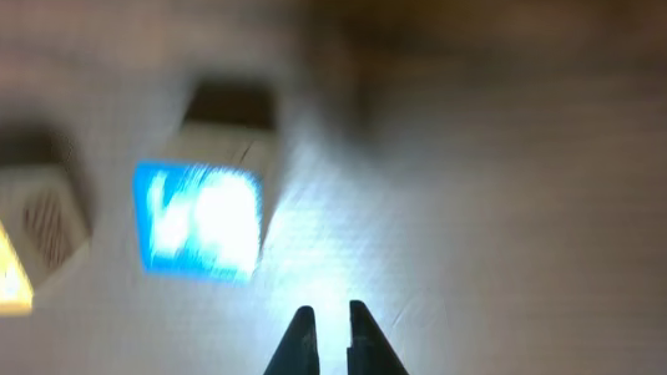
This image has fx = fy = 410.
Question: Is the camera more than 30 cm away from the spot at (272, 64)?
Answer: No

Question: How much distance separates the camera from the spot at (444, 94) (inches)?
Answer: Looks like 4.5 in.

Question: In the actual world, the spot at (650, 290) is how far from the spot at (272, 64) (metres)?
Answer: About 0.147 m apart.

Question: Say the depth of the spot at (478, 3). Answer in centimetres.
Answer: Maybe 10.5 cm.

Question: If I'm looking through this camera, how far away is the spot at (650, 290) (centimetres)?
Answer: Somewhere near 14.1 cm.

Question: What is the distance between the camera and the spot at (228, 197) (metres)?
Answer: Estimated at 0.096 m.

